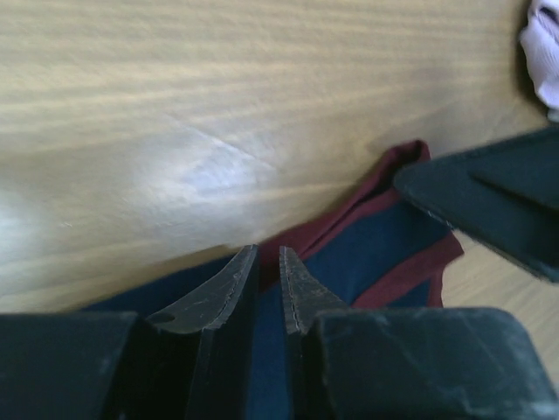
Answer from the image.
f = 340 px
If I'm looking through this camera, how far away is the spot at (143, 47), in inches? 5.3 inches.
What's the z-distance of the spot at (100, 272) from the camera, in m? 0.130 metres.
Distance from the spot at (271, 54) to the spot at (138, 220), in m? 0.100 metres.
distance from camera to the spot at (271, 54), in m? 0.165 metres.
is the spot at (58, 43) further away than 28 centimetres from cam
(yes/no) No.
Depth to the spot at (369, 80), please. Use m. 0.198 metres.
